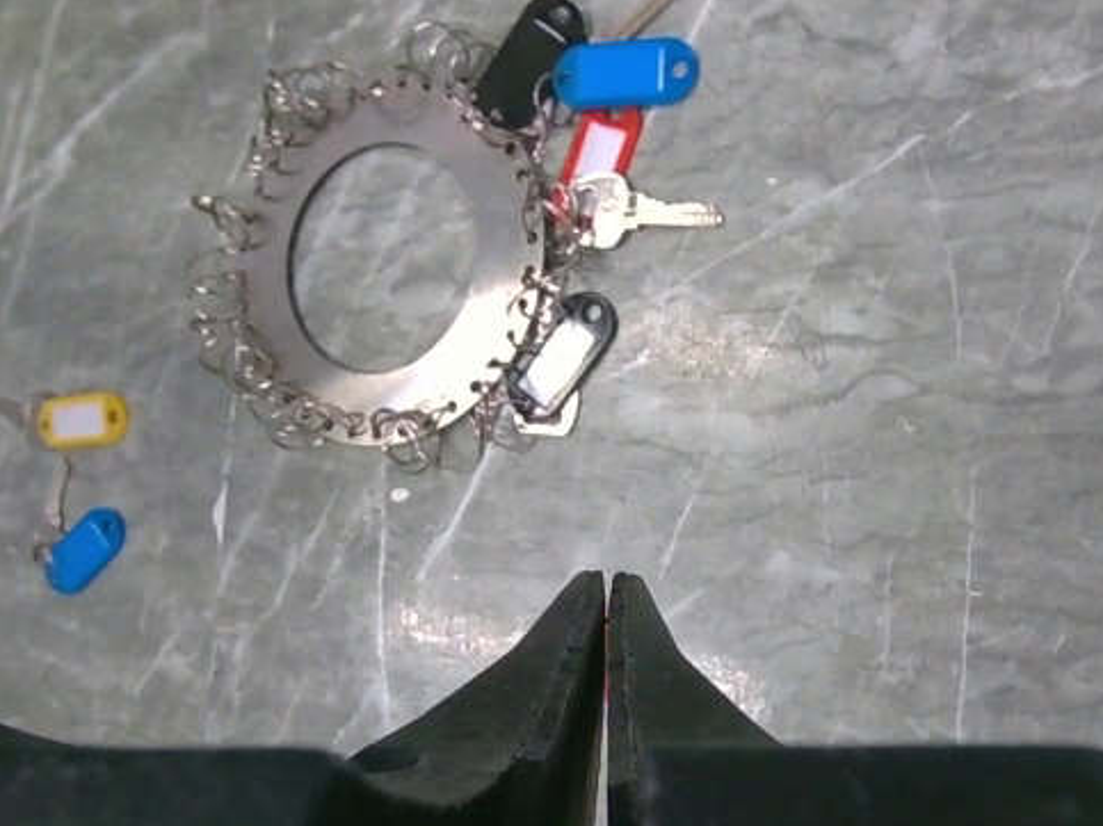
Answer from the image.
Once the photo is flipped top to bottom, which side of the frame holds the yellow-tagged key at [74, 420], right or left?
Left

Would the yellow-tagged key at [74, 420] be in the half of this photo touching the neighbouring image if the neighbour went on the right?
No

